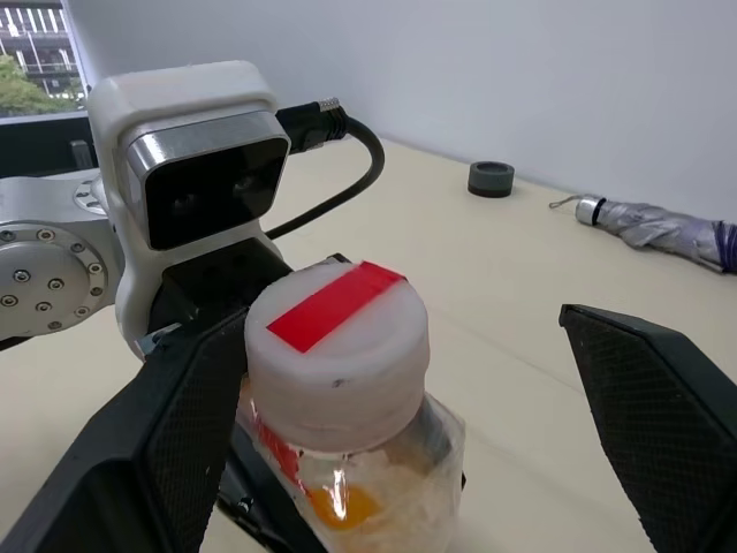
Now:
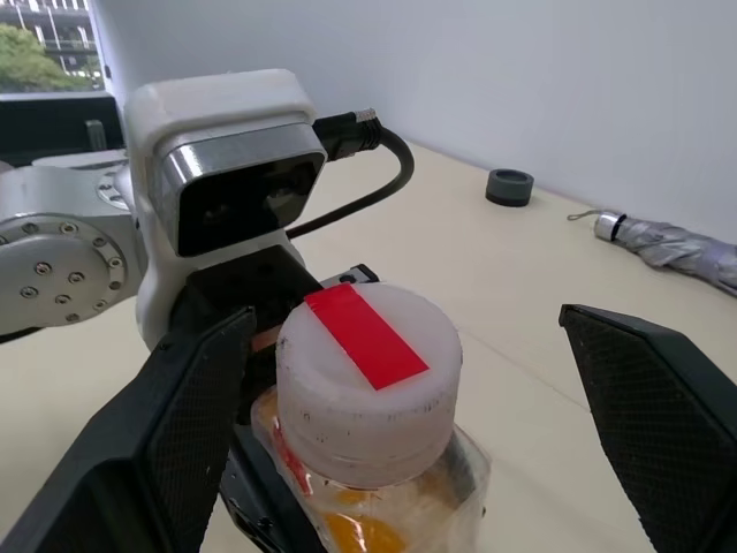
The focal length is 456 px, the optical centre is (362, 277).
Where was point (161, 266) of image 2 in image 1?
[137, 262]
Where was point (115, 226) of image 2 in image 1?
[93, 231]
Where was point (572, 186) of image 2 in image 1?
[553, 174]
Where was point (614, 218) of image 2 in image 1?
[594, 202]
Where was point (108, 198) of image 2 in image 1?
[85, 205]
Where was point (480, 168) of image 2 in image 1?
[461, 162]
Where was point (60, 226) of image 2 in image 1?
[37, 233]
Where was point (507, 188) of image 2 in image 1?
[488, 180]
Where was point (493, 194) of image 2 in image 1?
[475, 186]
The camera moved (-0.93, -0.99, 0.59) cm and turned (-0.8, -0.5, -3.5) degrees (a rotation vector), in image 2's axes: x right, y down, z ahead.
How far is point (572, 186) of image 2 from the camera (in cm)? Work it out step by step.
In image 1: (553, 174)
Lens distortion: small
Corrected for the turn = (553, 174) rotated by (0.8, 0.5, 3.5) degrees = (564, 179)
Parallax in x = 564 - 572 = -8 px, too small to triangulate
Estimated depth ≈ 65.4 cm
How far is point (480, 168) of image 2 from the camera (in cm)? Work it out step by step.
In image 1: (461, 162)
Lens distortion: small
Corrected for the turn = (461, 162) rotated by (0.8, 0.5, 3.5) degrees = (473, 161)
Parallax in x = 473 - 480 = -7 px, too small to triangulate
Estimated depth ≈ 75.4 cm
